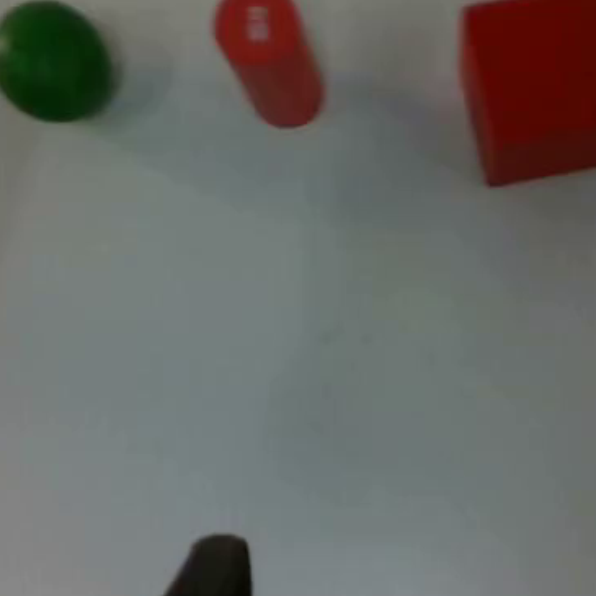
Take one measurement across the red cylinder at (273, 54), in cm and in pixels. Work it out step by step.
True span ≈ 2.5 cm
Opposite edges: (236, 73), (305, 38)
Span in pixels = √((305 - 236)² + (73 - 38)²) = 77 px
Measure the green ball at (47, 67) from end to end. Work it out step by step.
True span ≈ 3.9 cm
Opposite edges: (13, 102), (90, 25)
Span in pixels = √((90 - 13)² + (102 - 25)²) = 109 px
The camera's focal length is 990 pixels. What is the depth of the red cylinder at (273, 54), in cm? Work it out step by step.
Distance from the camera = focal length × true span / span in pixels = 990 × 2.5 / 77 = 32.1 cm
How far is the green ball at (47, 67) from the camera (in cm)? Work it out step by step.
Distance from the camera = focal length × true span / span in pixels = 990 × 3.9 / 109 = 35.4 cm
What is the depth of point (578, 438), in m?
0.35
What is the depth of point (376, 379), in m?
0.36
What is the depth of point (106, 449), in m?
0.37
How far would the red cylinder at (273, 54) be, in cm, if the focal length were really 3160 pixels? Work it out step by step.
Distance from the camera = focal length × true span / span in pixels = 3160 × 2.5 / 77 = 102.6 cm
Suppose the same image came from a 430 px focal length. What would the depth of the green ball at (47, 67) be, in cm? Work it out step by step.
Distance from the camera = focal length × true span / span in pixels = 430 × 3.9 / 109 = 15.4 cm
